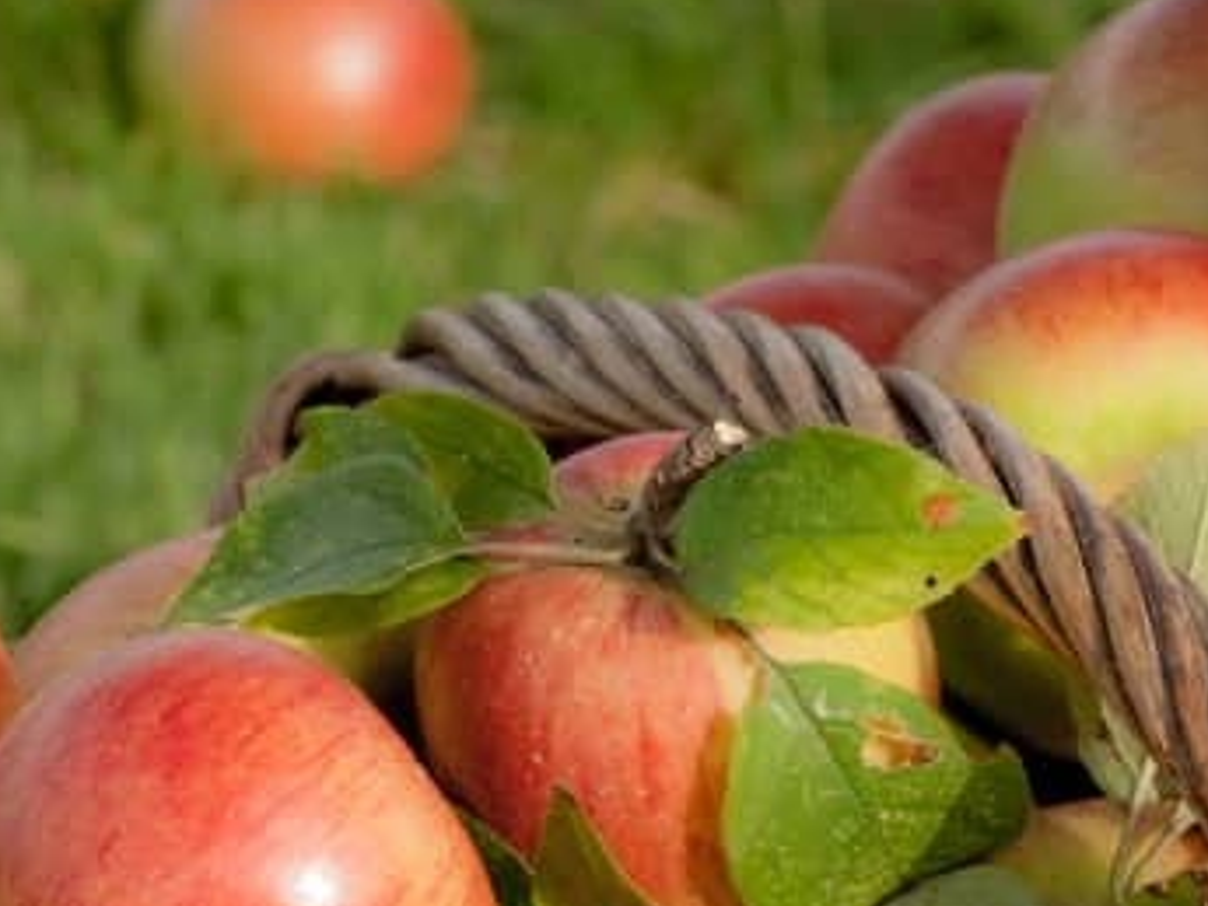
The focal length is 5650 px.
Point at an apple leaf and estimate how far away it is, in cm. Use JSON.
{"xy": [835, 533], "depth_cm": 80.5}
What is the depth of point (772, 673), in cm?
82.2
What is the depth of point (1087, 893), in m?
0.84
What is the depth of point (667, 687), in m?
0.82
